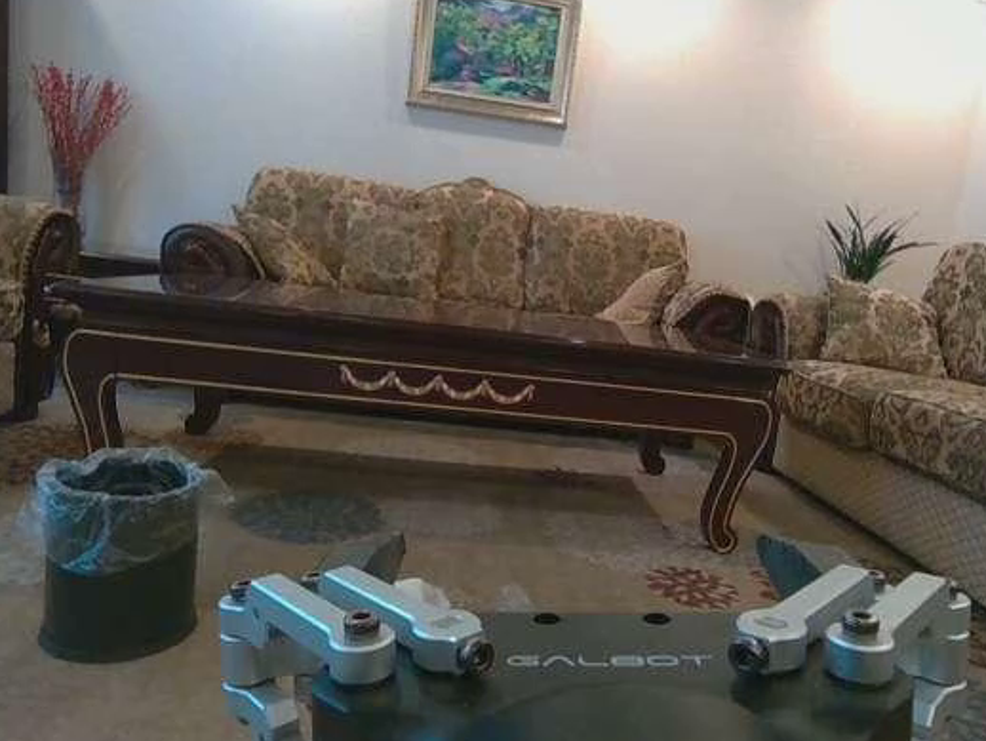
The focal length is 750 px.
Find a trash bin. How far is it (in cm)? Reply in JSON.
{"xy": [118, 513], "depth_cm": 109.4}
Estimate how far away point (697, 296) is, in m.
2.990
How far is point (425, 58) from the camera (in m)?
3.594
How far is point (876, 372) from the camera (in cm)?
237.0
